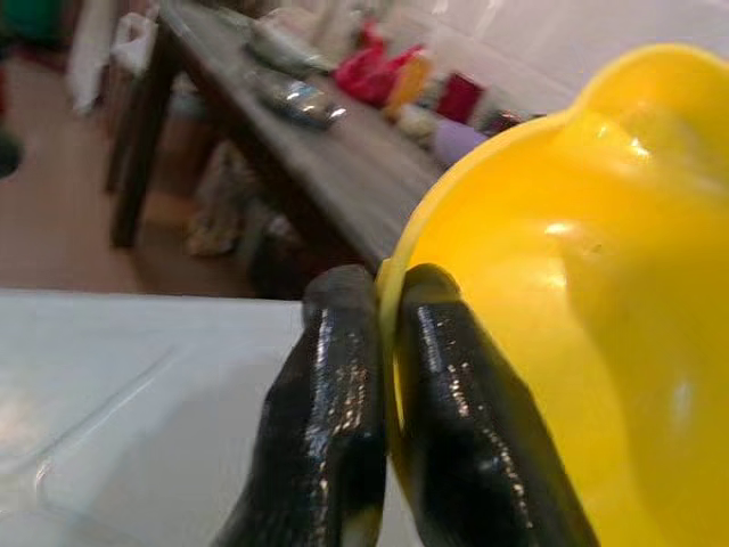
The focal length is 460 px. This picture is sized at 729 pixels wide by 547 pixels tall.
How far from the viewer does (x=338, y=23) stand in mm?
1283

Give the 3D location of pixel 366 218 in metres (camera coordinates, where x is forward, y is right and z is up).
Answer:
(0.497, 0.001, 0.053)

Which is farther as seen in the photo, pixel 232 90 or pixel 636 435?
pixel 232 90

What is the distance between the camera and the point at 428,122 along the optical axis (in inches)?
37.76

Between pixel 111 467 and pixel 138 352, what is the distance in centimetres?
5.5

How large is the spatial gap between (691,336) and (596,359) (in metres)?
0.03

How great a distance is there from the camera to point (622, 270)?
15.0cm

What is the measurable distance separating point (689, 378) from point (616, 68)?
3.81 inches

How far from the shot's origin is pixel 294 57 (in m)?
0.94

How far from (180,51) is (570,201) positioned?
947 mm

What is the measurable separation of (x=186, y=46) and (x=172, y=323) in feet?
2.65

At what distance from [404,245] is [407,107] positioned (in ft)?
3.17

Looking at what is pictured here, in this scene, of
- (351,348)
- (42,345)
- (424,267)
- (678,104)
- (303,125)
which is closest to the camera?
(351,348)

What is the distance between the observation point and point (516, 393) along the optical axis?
64mm

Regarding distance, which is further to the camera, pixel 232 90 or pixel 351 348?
pixel 232 90

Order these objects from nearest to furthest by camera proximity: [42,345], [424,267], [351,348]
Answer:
[351,348] → [424,267] → [42,345]

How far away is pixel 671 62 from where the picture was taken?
127 millimetres

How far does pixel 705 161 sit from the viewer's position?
14.2cm

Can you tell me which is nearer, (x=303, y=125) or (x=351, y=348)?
(x=351, y=348)

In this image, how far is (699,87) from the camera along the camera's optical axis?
13.1 cm

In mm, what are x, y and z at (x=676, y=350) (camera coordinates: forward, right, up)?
(147, 99, -26)

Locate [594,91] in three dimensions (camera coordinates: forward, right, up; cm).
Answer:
(12.3, 6.1, 4.7)

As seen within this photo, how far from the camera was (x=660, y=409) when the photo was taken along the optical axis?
0.475 feet
